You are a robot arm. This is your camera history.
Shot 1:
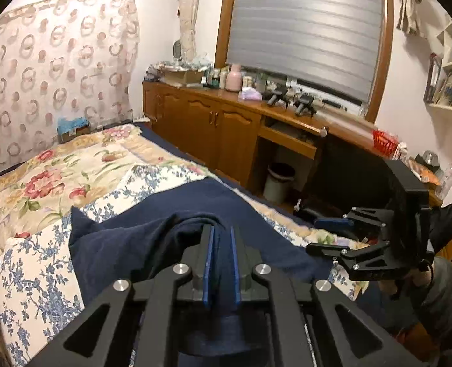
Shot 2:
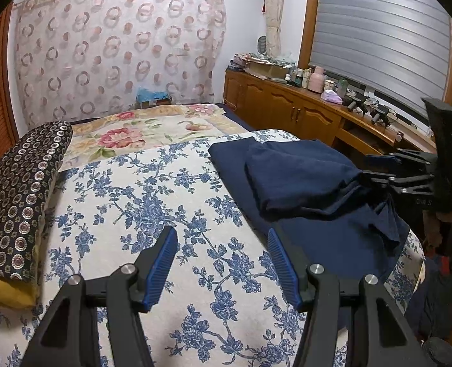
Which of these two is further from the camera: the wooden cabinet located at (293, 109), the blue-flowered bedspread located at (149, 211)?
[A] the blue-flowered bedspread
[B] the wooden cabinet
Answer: B
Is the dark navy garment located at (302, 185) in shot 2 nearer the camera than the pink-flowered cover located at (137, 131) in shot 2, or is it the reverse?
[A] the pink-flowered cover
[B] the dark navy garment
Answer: B
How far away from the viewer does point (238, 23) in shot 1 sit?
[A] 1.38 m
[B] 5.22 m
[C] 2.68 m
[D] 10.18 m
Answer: A
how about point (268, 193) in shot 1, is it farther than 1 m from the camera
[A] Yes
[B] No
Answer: A
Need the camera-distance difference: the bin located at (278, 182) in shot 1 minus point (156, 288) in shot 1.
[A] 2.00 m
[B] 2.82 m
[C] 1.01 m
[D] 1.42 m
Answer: D
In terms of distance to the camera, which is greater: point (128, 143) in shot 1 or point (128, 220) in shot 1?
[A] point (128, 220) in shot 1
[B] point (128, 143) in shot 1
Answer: B
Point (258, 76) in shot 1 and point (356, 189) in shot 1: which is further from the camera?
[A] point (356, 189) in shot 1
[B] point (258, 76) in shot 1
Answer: B
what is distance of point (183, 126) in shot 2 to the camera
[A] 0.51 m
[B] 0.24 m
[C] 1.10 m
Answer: C
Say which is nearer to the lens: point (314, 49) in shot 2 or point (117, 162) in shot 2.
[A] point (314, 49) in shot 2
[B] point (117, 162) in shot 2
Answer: B
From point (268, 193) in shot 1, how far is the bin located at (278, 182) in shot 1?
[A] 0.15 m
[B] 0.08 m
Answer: A
